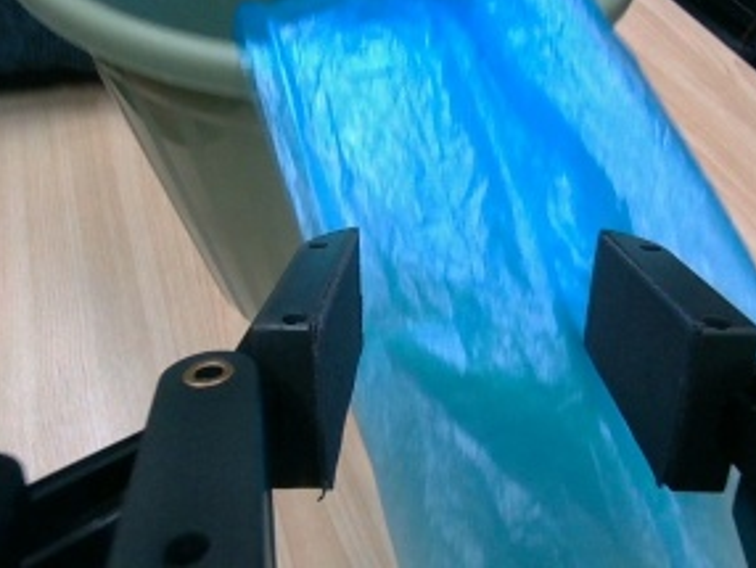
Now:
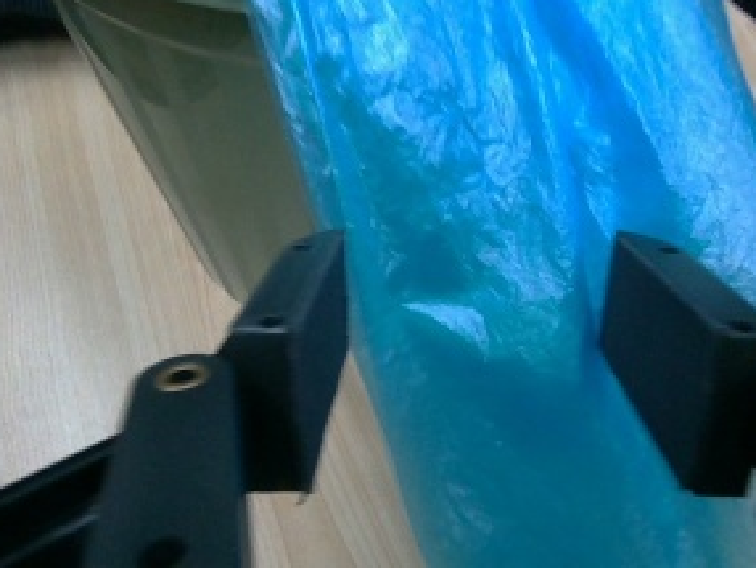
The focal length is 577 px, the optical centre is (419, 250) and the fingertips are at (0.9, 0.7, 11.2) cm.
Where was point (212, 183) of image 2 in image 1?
[227, 220]
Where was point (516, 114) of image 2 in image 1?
[475, 164]
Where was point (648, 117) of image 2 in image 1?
[603, 160]
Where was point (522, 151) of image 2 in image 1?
[481, 192]
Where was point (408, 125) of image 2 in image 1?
[381, 174]
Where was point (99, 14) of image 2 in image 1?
[139, 91]
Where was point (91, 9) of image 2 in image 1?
[133, 87]
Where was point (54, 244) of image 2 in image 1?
[89, 268]
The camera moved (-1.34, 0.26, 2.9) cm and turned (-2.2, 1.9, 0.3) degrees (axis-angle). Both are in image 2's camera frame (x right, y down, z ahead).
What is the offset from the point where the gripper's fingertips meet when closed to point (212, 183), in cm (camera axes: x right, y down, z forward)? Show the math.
Same point in image 1: (227, 220)
Lens distortion: small, but the point shifts too little to triangulate reliably
Depth by eye ≈ 18.4 cm
Right of the camera = (x - centre x) · depth / focal length = (212 - 419) · 18.4 / 577 = -6.6 cm
Down from the camera = (y - centre y) · depth / focal length = (183 - 250) · 18.4 / 577 = -2.1 cm
Offset = (right, down, depth) - fingertips = (-6.6, -2.1, 18.4) - (0.9, 0.7, 11.2) = (-7.5, -2.8, 7.2) cm
Between the fingers? no
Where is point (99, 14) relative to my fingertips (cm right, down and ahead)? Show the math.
Same point in image 1: (139, 91)
Lens distortion: small
Corrected for the turn = (139, 91) rotated by (2.2, -1.9, -0.3) degrees = (111, 66)
Shift in y = 66 - 14 = 52 px
Pixels from centre = 66 - 250 = -184 px
Depth = (focal length · move down - pixels from centre · move ahead) / shift = (577 · 0.26 - (-184) · 2.9) / 52 = (150.02 - (-533.6)) / 52 = 683.62 / 52 = 13.1 cm
Right of the camera = (x - centre x) · depth / focal length = (99 - 419) · 13.1 / 577 = -7.3 cm
Down from the camera = (y - centre y) · depth / focal length = (14 - 250) · 13.1 / 577 = -5.4 cm
Offset = (right, down, depth) - fingertips = (-7.3, -5.4, 13.1) - (0.9, 0.7, 11.2) = (-8.2, -6.1, 1.9) cm
Between the fingers? no
